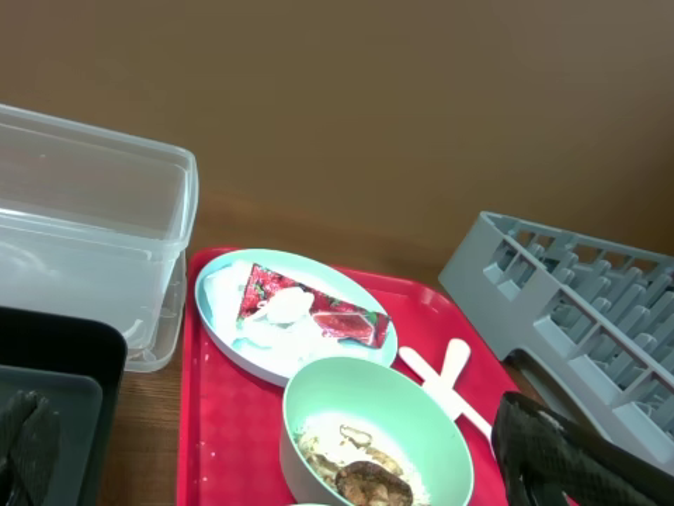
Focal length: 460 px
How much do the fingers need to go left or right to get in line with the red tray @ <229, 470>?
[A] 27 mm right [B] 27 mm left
[B] 27 mm left

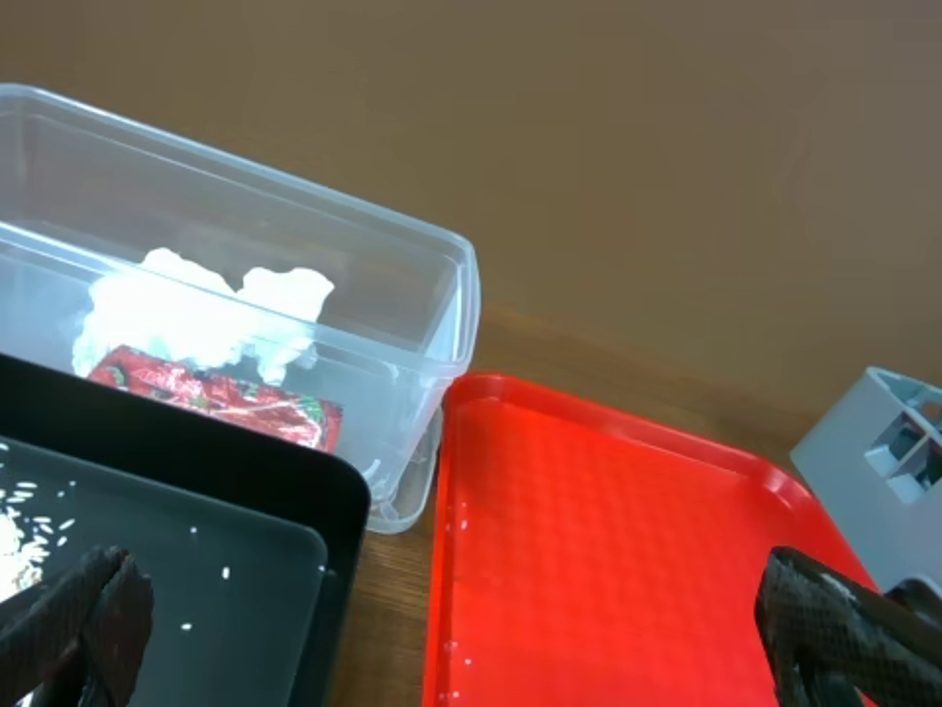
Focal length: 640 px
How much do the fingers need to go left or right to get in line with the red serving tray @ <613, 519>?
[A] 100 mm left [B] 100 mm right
[B] 100 mm right

